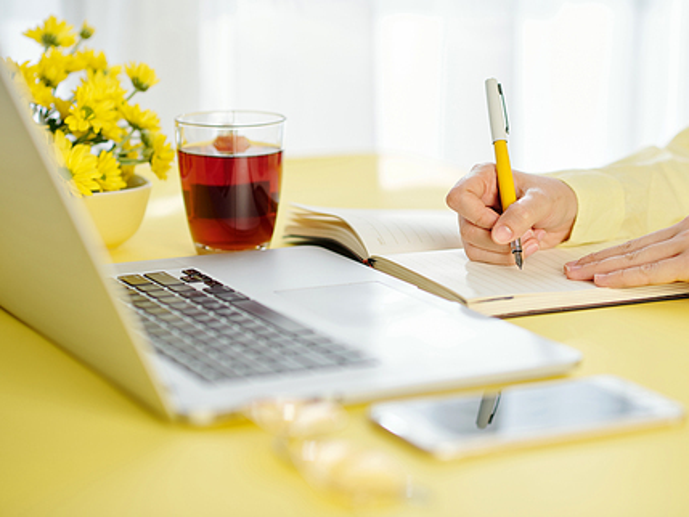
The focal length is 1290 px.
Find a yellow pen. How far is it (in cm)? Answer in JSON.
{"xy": [501, 153], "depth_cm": 91.5}
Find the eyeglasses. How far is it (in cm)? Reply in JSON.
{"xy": [333, 453], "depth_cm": 55.6}
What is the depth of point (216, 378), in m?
0.621
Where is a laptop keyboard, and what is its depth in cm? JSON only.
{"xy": [227, 329], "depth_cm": 68.4}
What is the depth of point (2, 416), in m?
0.622
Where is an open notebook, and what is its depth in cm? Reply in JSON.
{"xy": [452, 268], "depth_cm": 84.6}
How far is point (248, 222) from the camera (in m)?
0.906
